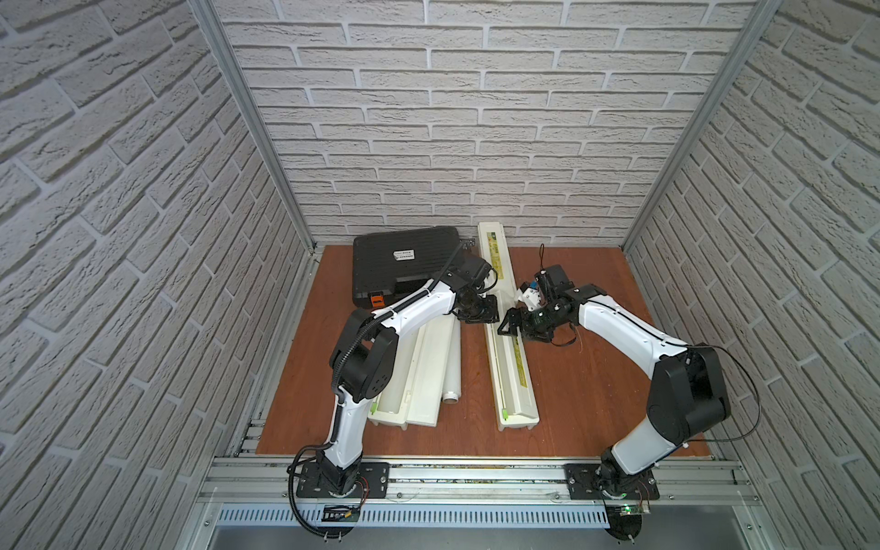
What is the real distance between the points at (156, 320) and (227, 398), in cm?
30.0
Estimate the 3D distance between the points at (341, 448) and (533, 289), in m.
0.55
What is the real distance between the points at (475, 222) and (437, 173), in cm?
23.5
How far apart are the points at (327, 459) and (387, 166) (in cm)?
80.0
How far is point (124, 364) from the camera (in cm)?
55.7
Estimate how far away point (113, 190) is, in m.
0.53
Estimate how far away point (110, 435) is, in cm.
53.9
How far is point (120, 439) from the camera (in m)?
0.56
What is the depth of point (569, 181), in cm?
107.4
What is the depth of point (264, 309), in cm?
98.3
